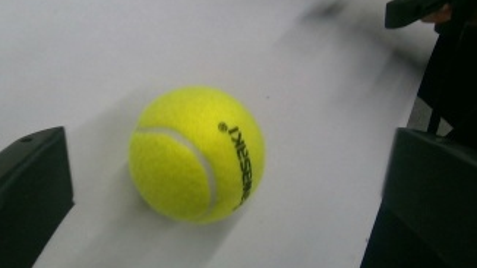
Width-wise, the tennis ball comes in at 6.1 cm.
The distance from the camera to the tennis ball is 12.8 cm.
